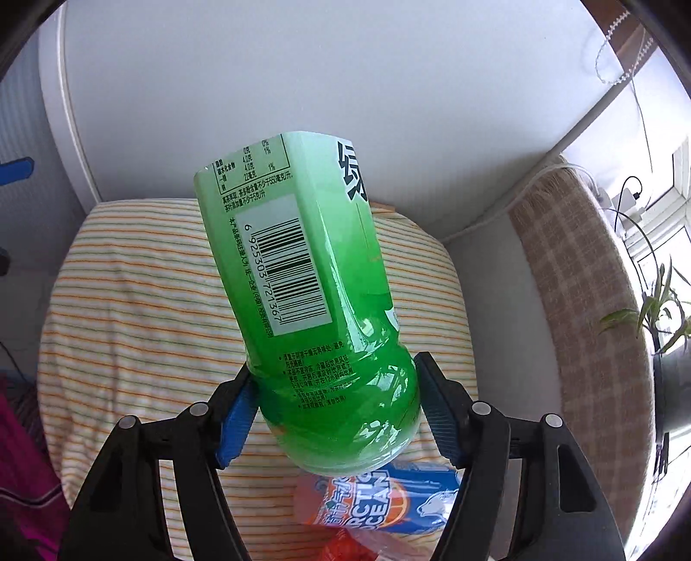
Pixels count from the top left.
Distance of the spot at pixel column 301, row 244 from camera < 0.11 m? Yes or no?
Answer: yes
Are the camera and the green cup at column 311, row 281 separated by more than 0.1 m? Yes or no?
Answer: no
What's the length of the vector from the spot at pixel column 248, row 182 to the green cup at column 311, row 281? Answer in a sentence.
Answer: The direct distance between the spot at pixel column 248, row 182 and the green cup at column 311, row 281 works out to 0.035 m.
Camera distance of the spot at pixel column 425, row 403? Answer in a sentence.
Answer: The spot at pixel column 425, row 403 appears at a camera distance of 0.097 m.
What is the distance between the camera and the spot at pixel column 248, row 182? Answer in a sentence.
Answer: The depth at the spot at pixel column 248, row 182 is 0.070 m.
